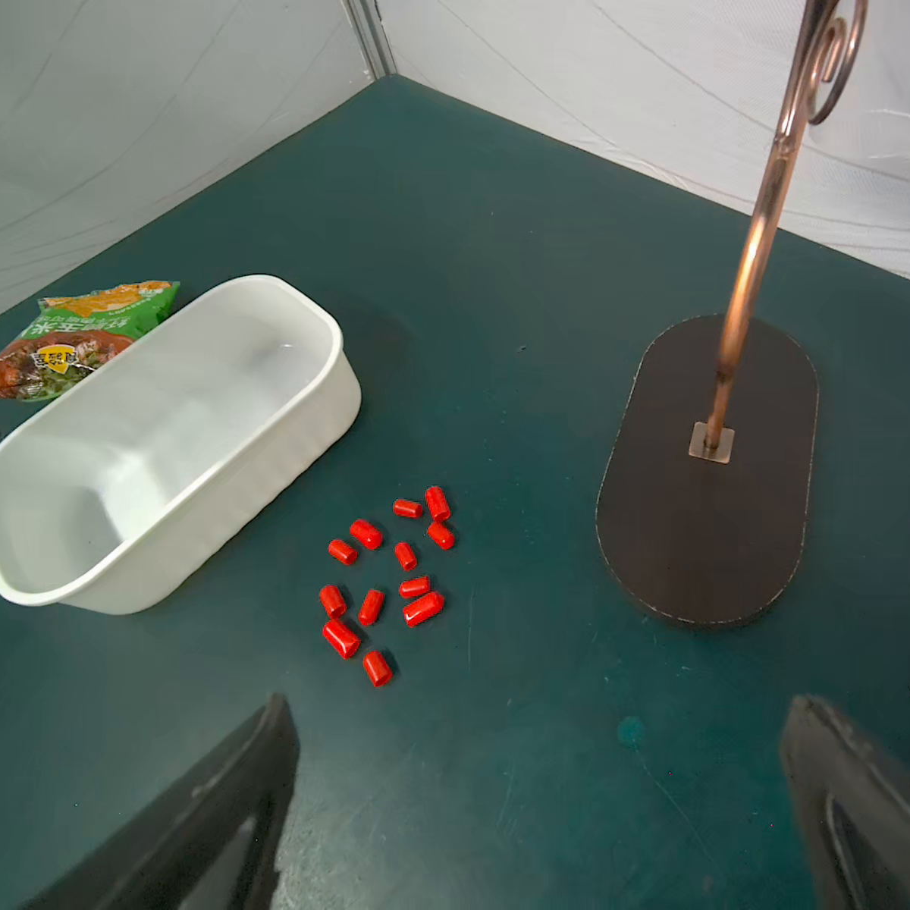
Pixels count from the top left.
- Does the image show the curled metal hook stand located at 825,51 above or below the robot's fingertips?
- The curled metal hook stand located at 825,51 appears above the robot's fingertips in the image.
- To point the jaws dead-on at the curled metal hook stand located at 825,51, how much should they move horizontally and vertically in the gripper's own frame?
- Shift 9.8 cm to the right and 12.2 cm up.
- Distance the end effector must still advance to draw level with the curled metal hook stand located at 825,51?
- Around 15.0 cm forward.
